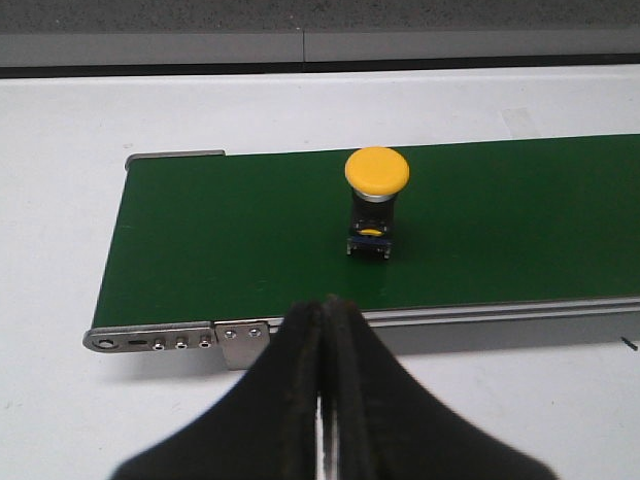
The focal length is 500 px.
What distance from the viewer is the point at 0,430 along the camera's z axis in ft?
1.144

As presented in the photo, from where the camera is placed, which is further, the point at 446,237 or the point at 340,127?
the point at 340,127

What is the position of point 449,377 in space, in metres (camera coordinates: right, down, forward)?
(0.094, 0.099, 0.370)

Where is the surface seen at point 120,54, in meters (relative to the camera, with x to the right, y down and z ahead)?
(-0.226, -0.210, 0.568)

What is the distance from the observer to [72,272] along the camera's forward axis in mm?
423

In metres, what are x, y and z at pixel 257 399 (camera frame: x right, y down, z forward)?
(-0.009, 0.024, 0.077)

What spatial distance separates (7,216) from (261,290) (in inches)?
10.90

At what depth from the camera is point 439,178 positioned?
0.392m

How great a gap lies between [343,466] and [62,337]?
37.4 cm

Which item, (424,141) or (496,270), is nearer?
(496,270)

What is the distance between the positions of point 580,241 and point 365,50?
338mm

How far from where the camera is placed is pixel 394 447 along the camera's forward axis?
6.5 cm

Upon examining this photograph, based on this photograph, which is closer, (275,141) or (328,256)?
(328,256)

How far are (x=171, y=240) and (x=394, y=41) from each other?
36.1 centimetres

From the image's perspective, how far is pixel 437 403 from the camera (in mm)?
77

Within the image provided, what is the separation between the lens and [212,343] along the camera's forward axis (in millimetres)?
328

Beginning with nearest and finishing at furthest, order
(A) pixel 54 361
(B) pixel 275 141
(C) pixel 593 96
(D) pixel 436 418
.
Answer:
(D) pixel 436 418, (A) pixel 54 361, (B) pixel 275 141, (C) pixel 593 96

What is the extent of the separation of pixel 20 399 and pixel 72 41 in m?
0.385

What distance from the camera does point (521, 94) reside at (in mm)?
562

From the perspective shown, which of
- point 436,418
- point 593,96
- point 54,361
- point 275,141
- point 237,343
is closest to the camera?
point 436,418

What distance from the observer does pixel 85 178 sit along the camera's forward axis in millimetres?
485

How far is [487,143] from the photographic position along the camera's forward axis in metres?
0.416

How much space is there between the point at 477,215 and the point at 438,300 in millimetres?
80
